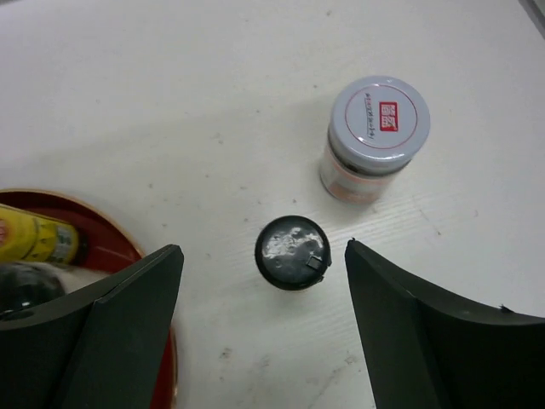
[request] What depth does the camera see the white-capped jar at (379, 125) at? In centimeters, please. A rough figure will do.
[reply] 21cm
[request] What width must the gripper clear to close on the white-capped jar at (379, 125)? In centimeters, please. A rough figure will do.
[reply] 6cm
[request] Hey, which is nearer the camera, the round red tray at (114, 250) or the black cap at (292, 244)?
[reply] the black cap
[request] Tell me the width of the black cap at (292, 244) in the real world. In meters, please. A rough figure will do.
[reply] 0.04m
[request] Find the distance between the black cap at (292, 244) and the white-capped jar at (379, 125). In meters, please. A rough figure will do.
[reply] 0.09m
